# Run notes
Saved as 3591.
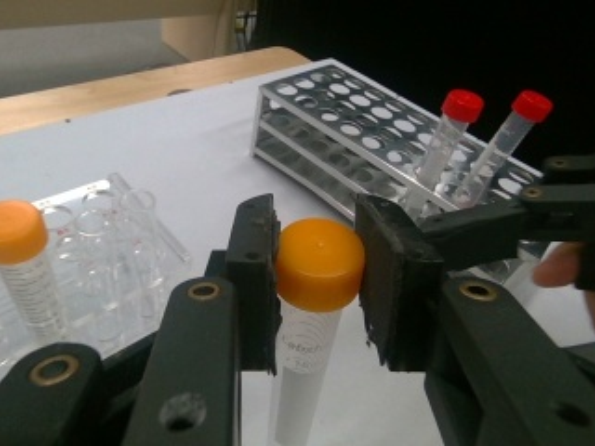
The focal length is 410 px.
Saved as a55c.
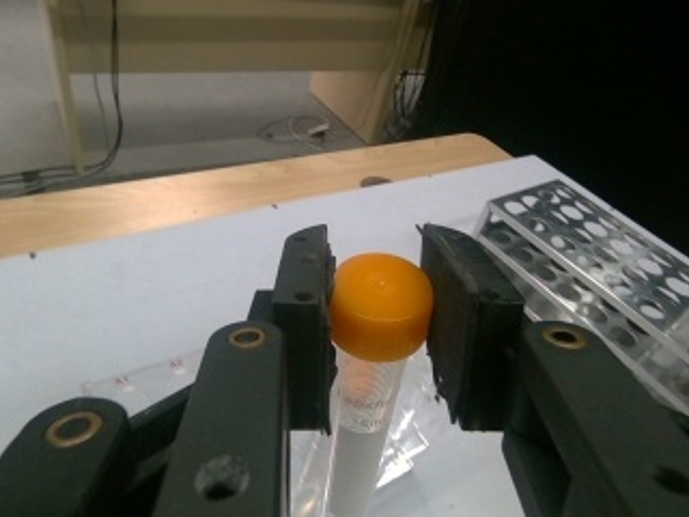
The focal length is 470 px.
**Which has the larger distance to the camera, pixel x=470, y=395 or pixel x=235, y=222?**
pixel x=235, y=222

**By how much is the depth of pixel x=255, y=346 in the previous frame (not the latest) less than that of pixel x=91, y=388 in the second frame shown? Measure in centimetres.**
18.9 cm

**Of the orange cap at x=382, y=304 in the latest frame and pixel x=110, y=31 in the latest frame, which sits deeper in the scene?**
pixel x=110, y=31 in the latest frame

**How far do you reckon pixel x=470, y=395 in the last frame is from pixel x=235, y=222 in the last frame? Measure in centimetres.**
34.8 cm

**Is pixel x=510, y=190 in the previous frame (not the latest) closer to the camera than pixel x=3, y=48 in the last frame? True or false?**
true

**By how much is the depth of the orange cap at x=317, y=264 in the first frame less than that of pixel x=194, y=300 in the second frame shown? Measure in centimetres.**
24.1 cm

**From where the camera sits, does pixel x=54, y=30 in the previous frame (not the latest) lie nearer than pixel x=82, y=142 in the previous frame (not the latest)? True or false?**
false

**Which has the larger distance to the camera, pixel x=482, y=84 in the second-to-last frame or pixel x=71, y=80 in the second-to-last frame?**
pixel x=71, y=80 in the second-to-last frame

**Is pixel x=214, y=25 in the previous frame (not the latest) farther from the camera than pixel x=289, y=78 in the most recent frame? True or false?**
false

